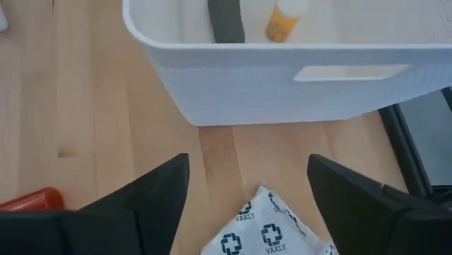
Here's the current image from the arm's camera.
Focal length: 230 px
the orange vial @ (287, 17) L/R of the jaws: right
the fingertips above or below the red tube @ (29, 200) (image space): above
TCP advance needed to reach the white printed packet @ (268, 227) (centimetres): 11.5
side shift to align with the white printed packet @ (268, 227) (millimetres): 40 to the right
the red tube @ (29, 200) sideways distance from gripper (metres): 0.234 to the left
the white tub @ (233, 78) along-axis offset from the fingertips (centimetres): 6.0
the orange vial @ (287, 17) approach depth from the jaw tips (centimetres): 26.4
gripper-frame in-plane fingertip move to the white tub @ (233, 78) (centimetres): 0.5 to the left, 3.3 up
